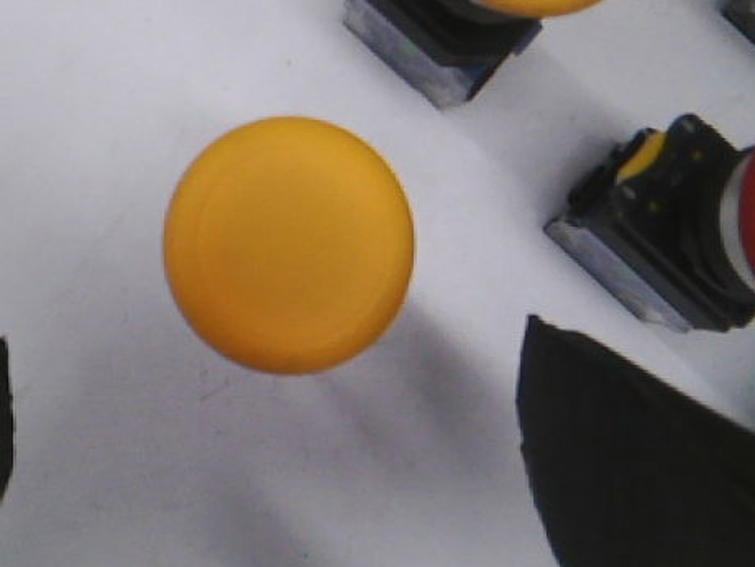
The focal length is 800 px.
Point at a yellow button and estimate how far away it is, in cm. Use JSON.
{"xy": [289, 221], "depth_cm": 12.0}
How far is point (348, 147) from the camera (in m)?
0.122
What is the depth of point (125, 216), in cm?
19.3
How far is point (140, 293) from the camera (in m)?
0.192
